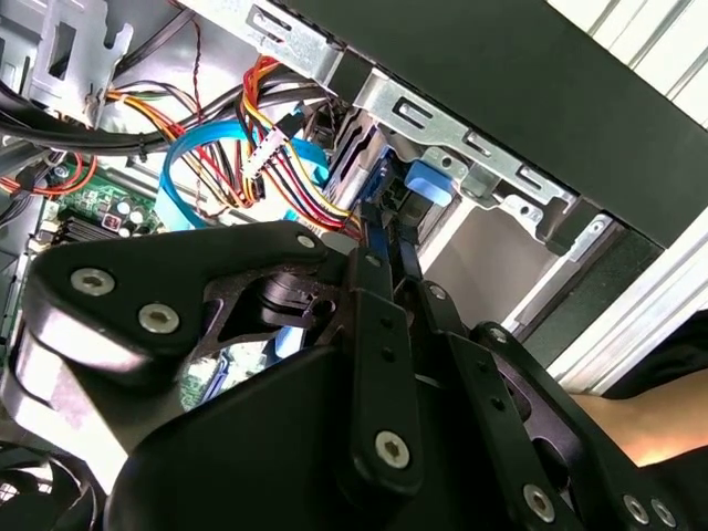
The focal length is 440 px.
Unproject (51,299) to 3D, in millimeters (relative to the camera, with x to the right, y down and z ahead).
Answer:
(-43, 5, 63)

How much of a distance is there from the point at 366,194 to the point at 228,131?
0.198 ft

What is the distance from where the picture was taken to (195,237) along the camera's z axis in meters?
0.09

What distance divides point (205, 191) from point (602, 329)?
0.36 m

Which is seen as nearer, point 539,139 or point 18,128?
point 539,139

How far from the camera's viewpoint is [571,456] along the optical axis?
0.299 feet

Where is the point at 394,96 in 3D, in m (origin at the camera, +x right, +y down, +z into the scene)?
(0.012, -0.049, 0.129)

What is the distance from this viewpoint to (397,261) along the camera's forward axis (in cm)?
14.1

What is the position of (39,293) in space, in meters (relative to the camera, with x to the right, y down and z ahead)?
(-0.046, 0.004, 0.063)

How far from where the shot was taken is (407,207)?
6.42 inches

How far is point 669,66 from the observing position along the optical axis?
0.29 metres

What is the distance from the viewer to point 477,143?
0.450 feet

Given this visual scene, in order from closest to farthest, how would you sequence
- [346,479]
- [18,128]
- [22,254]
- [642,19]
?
[346,479] → [18,128] → [642,19] → [22,254]

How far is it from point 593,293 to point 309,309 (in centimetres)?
11.2

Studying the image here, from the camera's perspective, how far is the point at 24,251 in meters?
0.32

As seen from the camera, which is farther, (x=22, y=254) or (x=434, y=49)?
(x=22, y=254)

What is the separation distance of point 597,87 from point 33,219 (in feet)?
1.14

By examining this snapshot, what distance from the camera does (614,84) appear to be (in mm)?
126

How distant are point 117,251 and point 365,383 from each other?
48mm

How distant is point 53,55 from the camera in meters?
0.21

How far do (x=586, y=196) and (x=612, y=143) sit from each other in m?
0.02

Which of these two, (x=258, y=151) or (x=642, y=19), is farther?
(x=642, y=19)

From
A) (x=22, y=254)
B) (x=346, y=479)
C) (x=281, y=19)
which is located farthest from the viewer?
(x=22, y=254)
